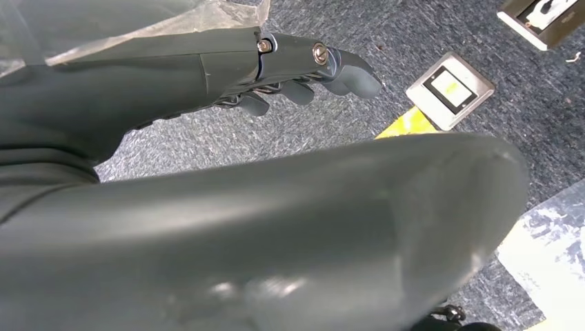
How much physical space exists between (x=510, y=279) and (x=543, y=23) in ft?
1.51

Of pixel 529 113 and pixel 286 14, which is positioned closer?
pixel 529 113

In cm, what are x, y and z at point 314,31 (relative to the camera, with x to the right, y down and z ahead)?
(5.1, -30.9, 69.5)

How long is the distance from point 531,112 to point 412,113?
0.20 m

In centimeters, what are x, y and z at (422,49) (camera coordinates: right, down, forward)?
(26.3, -23.1, 60.0)

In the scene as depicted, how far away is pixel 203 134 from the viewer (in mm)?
801

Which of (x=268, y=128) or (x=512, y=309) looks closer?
(x=512, y=309)

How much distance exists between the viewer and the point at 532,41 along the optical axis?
0.53 meters

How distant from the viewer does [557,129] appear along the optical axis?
1.677 ft

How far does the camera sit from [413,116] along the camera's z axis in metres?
0.59

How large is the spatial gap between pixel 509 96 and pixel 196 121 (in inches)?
28.01

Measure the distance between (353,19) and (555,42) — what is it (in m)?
0.37

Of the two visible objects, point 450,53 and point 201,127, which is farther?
point 201,127

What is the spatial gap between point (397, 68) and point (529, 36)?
9.02 inches

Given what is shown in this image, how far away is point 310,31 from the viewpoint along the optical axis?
69.9 cm

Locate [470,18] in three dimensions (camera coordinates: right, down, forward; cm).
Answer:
(34.5, -28.1, 57.1)

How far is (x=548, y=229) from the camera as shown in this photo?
50.2 centimetres

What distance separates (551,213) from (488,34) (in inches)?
13.50

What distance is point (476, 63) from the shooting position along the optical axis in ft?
1.85

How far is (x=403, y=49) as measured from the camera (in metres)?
0.61

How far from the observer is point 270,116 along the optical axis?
28.62 inches
